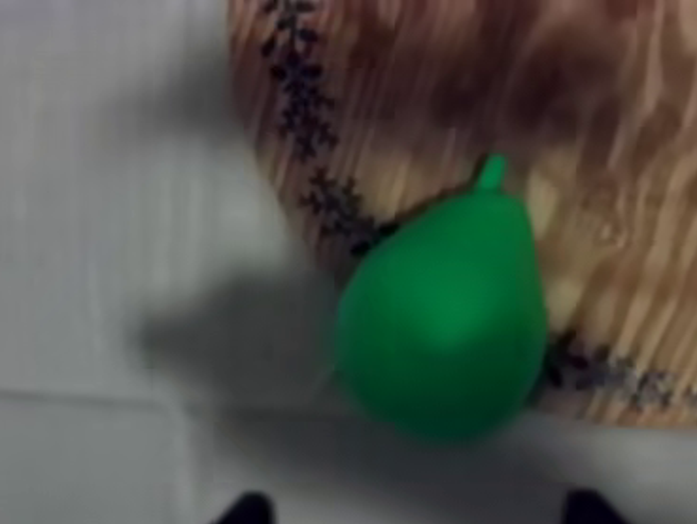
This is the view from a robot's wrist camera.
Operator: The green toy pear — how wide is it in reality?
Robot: 2.7 inches
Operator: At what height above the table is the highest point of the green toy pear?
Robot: 2.5 inches
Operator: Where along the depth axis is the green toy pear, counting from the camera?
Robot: 8.0 inches
